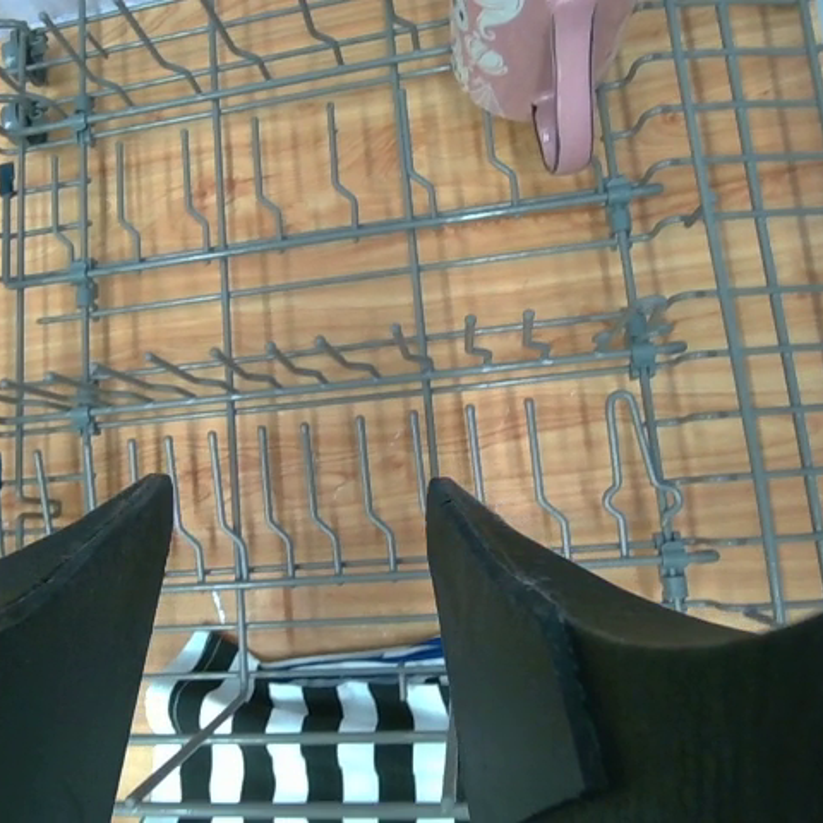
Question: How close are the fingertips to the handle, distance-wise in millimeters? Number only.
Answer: 232

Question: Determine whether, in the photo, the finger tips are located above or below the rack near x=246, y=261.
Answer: below

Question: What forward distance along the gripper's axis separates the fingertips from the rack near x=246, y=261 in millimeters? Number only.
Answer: 262

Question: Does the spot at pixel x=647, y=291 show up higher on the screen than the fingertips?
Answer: yes

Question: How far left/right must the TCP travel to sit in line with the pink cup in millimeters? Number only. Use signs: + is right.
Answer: +97

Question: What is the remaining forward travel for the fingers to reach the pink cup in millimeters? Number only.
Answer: 227

